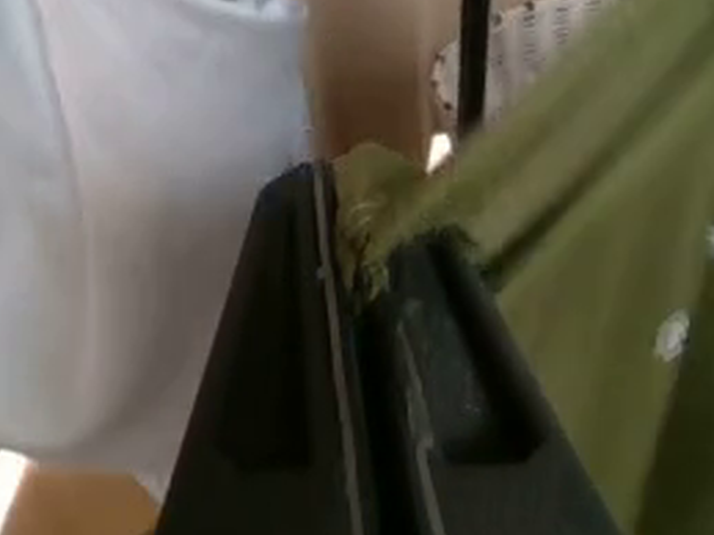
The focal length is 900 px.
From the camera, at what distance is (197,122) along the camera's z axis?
27.5 cm

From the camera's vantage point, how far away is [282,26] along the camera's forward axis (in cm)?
26.0

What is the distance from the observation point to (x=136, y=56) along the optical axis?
255 millimetres

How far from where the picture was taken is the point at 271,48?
0.264 meters

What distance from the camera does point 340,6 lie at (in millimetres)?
844

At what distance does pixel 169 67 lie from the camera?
0.260 m
